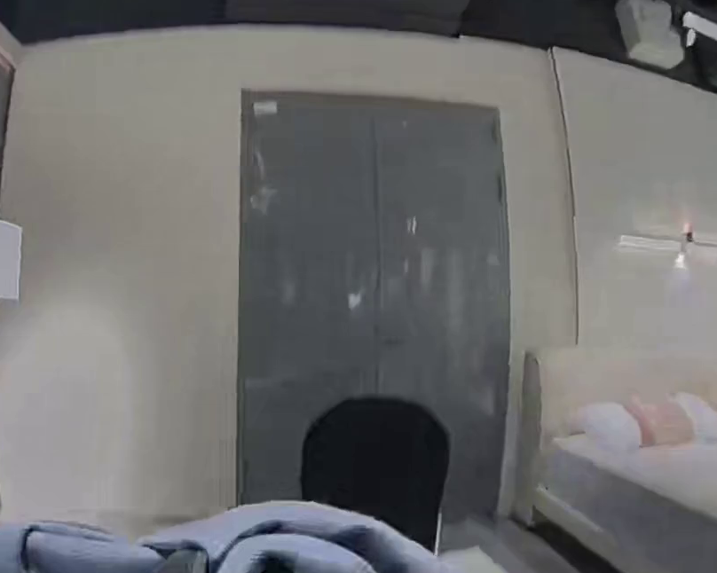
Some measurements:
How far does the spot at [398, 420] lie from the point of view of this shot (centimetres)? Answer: ~166.0 cm
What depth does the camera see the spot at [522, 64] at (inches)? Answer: ~113.7 in
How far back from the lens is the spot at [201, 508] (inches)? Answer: ~91.7 in
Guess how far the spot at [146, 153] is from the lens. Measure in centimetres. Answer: ~245.0 cm
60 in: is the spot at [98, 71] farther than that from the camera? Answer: Yes
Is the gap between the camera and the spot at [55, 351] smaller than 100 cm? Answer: No
